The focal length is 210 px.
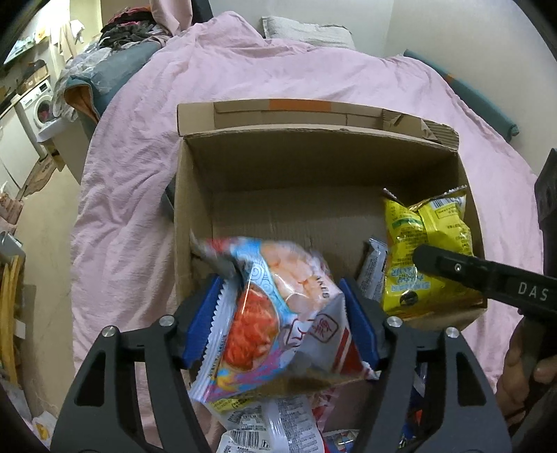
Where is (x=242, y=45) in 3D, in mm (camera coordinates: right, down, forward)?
(-146, -693, 613)

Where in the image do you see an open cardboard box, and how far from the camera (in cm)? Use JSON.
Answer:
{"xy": [272, 174], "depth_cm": 21.0}

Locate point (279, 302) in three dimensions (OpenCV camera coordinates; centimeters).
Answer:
(0.0, 3.7, 9.6)

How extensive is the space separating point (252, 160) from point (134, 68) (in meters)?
0.455

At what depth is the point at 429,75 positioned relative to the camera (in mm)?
677

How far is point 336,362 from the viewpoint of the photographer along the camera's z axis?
0.094 metres

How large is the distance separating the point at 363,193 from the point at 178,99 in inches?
16.16

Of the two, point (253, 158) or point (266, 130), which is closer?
point (266, 130)

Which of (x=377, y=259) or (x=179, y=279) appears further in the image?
(x=377, y=259)

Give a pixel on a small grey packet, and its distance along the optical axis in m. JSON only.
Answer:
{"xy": [373, 268], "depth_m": 0.217}

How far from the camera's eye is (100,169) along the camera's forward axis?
0.778ft

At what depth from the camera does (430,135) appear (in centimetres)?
21.3

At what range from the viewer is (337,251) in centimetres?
23.1

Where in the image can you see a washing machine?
(38, 105)

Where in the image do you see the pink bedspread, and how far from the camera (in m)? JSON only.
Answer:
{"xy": [139, 174], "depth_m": 0.287}

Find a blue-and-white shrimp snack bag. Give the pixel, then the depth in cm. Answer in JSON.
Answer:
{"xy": [279, 307], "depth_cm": 9.5}

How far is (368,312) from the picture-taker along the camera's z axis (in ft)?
0.268

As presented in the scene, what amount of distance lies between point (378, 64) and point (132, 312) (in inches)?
47.62

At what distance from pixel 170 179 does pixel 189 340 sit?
0.285m

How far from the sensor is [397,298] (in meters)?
0.133

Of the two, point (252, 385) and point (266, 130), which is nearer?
point (252, 385)

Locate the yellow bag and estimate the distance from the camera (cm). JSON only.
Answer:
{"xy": [425, 244], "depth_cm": 12.8}

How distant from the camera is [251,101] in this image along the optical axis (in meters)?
0.285
